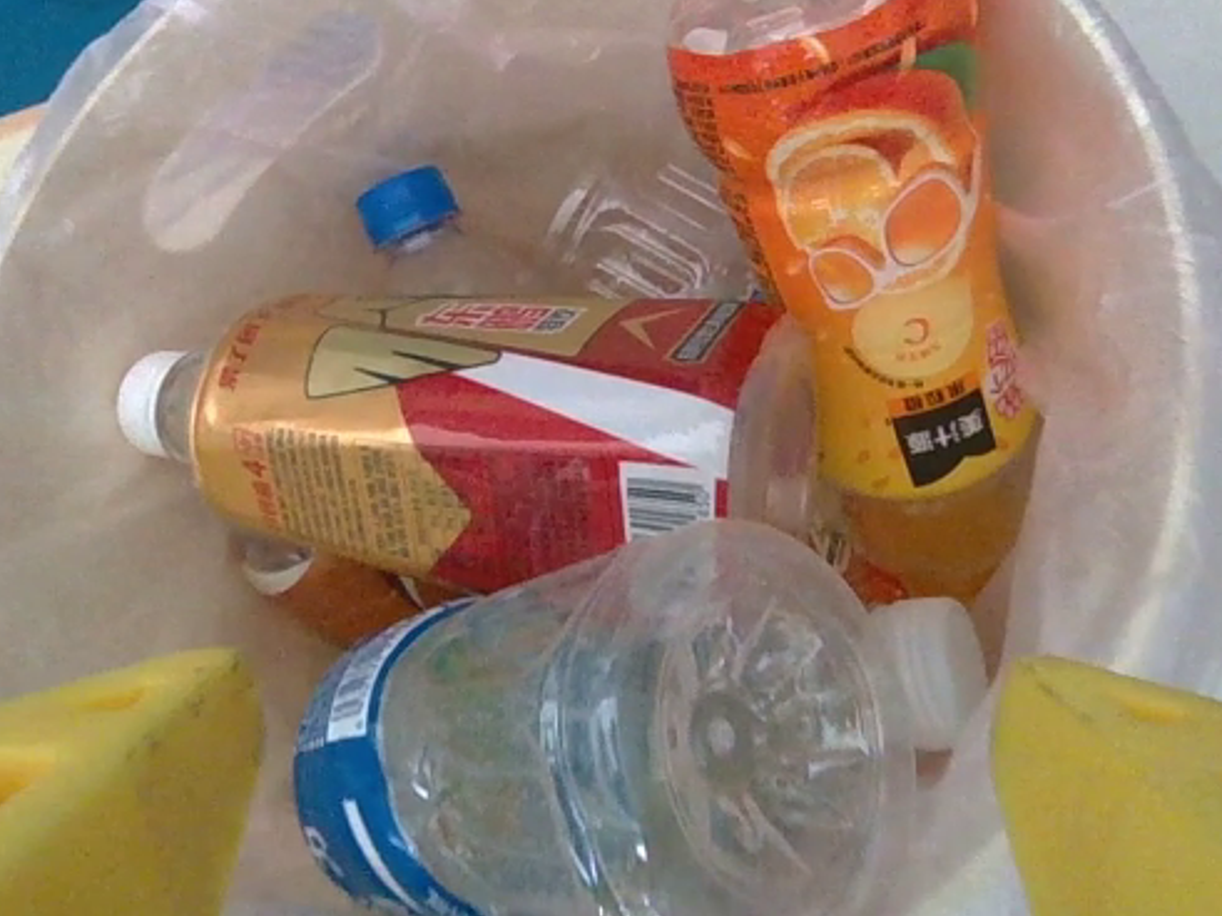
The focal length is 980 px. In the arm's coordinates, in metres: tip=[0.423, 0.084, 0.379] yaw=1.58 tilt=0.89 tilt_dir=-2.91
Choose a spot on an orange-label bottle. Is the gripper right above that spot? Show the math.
Orange-label bottle: pixel (834, 118)
Where the gripper would land: (724, 717)
Offset right in the picture ≈ 0.024 m
Offset up in the picture ≈ 0.106 m
Picture right, in the arm's axes = (cos(yaw), sin(yaw)) = (cos(1.58), sin(1.58)) = (-0.009, 1.000)
Picture up, in the arm's axes = (-sin(yaw), cos(yaw)) = (-1.000, -0.009)
Move = offset right * picture right + offset up * picture up = 0.024 * (-0.009, 1.000) + 0.106 * (-1.000, -0.009) = (-0.106, 0.023) m
Target = tip + move = (0.423, 0.084) + (-0.106, 0.023) = (0.317, 0.107) m
Distance to move = sqrt((-0.106)^2 + 0.023^2) = 0.108 m
Lined up (within 0.02 m)? 0.108 >= 0.02, so no
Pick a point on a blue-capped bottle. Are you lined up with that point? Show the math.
Blue-capped bottle: pixel (414, 225)
Where the gripper would land: (724, 717)
Offset right in the picture ≈ -0.109 m
Offset up in the picture ≈ 0.149 m
Picture right, in the arm's axes = (cos(yaw), sin(yaw)) = (cos(1.58), sin(1.58)) = (-0.009, 1.000)
Picture up, in the arm's axes = (-sin(yaw), cos(yaw)) = (-1.000, -0.009)
Move = offset right * picture right + offset up * picture up = -0.109 * (-0.009, 1.000) + 0.149 * (-1.000, -0.009) = (-0.148, -0.110) m
Target = tip + move = (0.423, 0.084) + (-0.148, -0.110) = (0.275, -0.026) m
Distance to move = sqrt((-0.148)^2 + (-0.110)^2) = 0.184 m
Lined up (within 0.02 m)? 0.184 >= 0.02, so no
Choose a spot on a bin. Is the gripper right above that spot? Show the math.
Bin: pixel (459, 11)
Where the gripper would land: (724, 717)
Offset right in the picture ≈ -0.077 m
Offset up in the picture ≈ 0.190 m
Picture right, in the arm's axes = (cos(yaw), sin(yaw)) = (cos(1.58), sin(1.58)) = (-0.009, 1.000)
Picture up, in the arm's axes = (-sin(yaw), cos(yaw)) = (-1.000, -0.009)
Move = offset right * picture right + offset up * picture up = -0.077 * (-0.009, 1.000) + 0.190 * (-1.000, -0.009) = (-0.189, -0.079) m
Target = tip + move = (0.423, 0.084) + (-0.189, -0.079) = (0.234, 0.005) m
Distance to move = sqrt((-0.189)^2 + (-0.079)^2) = 0.205 m
Lined up (within 0.02 m)? 0.205 >= 0.02, so no
